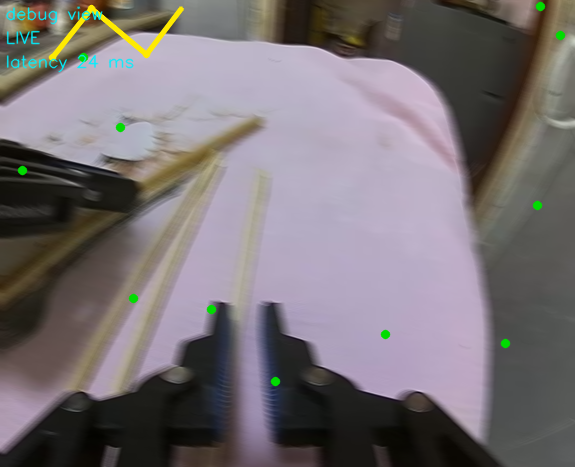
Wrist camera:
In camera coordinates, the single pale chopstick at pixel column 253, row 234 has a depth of 17.0 centimeters.
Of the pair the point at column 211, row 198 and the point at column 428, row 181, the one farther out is the point at column 428, row 181.
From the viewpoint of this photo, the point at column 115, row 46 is 37.7 centimeters away.
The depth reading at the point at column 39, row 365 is 10.3 centimeters.
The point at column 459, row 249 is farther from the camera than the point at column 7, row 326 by 7.0 centimeters.
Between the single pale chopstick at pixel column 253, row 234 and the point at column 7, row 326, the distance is 13.7 centimeters.
